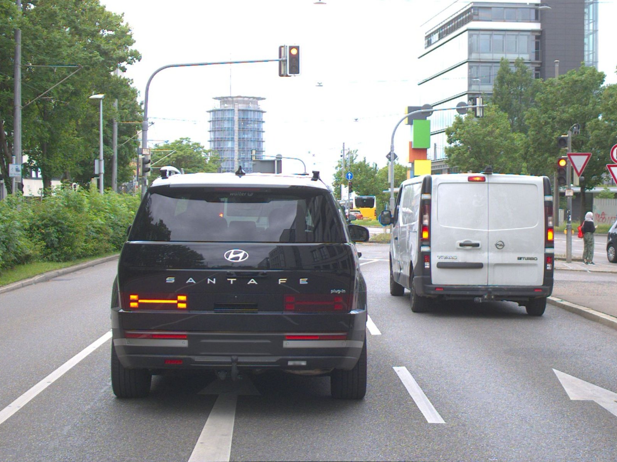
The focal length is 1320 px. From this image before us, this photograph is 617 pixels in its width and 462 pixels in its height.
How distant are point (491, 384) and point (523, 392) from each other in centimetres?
52

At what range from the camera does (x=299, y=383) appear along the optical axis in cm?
911

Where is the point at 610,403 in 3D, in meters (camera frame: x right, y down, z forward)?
(2.32, 1.32, 10.12)

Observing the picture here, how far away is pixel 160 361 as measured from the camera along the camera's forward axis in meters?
8.82

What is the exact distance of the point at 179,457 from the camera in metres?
7.91

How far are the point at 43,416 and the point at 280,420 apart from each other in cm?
167

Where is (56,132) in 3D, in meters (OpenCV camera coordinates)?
(-11.26, -4.37, 58.97)

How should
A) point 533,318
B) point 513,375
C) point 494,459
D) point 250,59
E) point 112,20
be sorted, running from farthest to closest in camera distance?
point 112,20 → point 250,59 → point 533,318 → point 513,375 → point 494,459

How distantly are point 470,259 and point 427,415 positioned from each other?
800 cm

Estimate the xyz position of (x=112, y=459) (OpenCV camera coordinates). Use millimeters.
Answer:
(-1153, 1332, 7763)

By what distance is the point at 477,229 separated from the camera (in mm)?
17336

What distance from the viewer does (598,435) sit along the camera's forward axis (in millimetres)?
8725

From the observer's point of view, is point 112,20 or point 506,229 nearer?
point 506,229

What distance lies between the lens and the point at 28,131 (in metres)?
54.3

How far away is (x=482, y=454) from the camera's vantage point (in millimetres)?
8020

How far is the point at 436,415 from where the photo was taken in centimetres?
952

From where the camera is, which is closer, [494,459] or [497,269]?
[494,459]

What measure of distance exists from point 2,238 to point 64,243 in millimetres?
6146

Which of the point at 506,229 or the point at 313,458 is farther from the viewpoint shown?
the point at 506,229

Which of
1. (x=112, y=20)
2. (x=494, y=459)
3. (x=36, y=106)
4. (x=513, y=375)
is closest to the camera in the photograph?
(x=494, y=459)

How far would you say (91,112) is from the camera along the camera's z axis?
65.3m

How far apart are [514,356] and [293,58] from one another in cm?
2931

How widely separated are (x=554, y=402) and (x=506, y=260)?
7.27m
